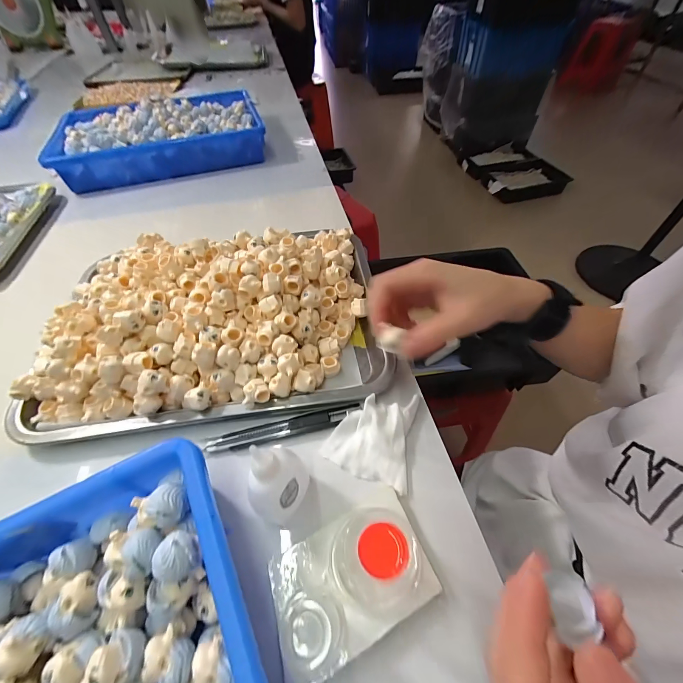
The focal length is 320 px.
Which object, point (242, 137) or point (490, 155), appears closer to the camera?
point (242, 137)

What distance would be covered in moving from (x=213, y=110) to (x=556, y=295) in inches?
28.44

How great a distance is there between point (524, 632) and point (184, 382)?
0.270m

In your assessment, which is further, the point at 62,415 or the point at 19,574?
the point at 62,415

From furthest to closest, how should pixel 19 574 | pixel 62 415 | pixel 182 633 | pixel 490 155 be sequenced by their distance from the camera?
pixel 490 155, pixel 62 415, pixel 19 574, pixel 182 633

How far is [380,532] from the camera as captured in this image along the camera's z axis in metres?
0.170

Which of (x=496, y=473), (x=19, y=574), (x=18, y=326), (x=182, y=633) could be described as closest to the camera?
(x=182, y=633)

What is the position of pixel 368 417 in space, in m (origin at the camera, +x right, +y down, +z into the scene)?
(0.023, 0.065, 0.270)

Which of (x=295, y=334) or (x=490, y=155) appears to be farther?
(x=490, y=155)

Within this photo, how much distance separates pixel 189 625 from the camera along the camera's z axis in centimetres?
18.8

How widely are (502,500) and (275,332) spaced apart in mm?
310

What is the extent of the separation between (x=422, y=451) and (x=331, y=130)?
274.3 cm

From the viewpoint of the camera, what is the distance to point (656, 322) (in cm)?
25.1

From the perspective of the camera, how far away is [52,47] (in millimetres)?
1114

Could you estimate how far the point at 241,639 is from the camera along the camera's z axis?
0.156 m

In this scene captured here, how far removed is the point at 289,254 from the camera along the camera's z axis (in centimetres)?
33.8

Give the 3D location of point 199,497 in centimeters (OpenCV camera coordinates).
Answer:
(-8.7, 9.6, 19.4)

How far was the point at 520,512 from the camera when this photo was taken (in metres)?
0.332

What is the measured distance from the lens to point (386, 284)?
0.231 m

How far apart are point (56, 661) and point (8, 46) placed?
187.8cm

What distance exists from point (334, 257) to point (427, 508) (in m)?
0.278

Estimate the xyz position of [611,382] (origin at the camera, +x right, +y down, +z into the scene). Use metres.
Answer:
(0.255, 0.039, 0.297)

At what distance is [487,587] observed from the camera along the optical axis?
8.20 inches
